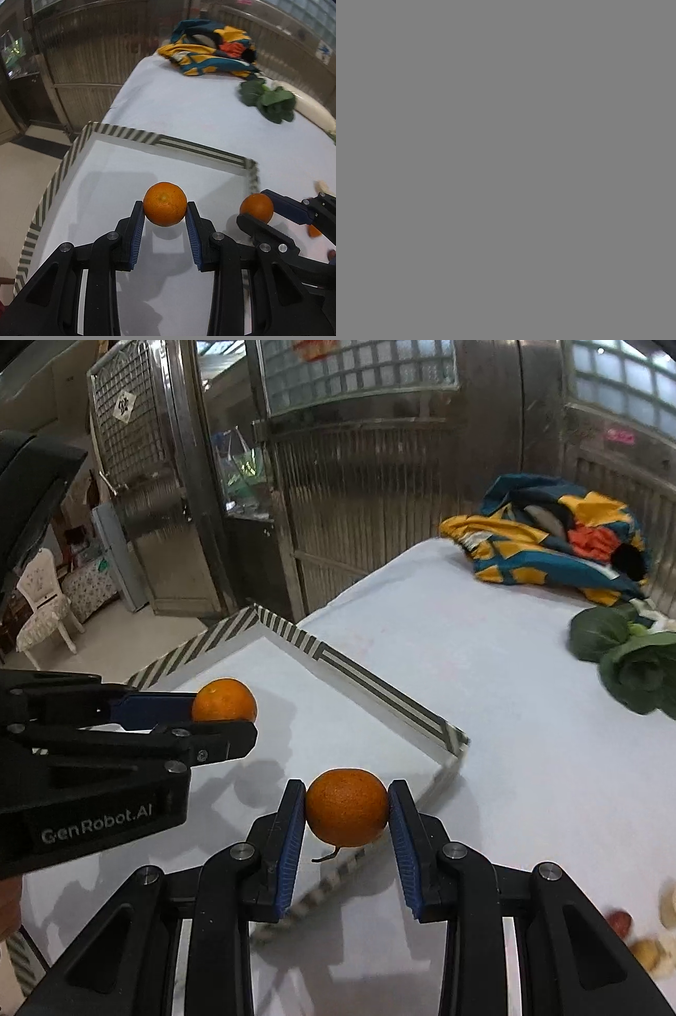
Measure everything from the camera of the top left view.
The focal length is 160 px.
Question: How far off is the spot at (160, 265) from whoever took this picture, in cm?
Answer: 14.2 cm

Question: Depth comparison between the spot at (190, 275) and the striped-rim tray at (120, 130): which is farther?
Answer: the striped-rim tray at (120, 130)

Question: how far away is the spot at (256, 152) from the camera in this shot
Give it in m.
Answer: 0.235 m

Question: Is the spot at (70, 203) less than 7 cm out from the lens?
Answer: no

